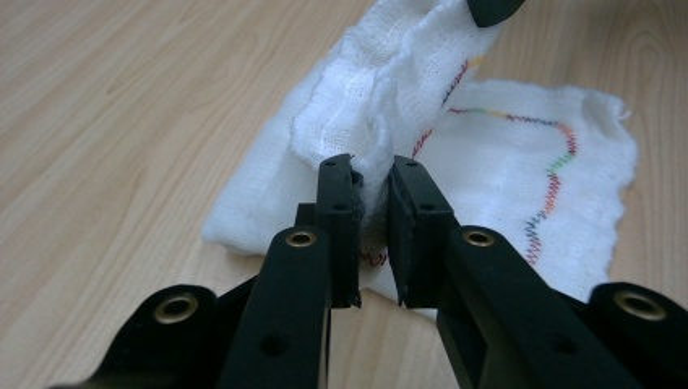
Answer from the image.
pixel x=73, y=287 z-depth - 15.8 centimetres.
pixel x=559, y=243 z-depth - 15.1 centimetres.
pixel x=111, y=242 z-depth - 16.8 centimetres.
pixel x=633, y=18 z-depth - 22.3 centimetres.
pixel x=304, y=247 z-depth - 7.0 centimetres.
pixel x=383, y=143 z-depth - 9.5 centimetres.
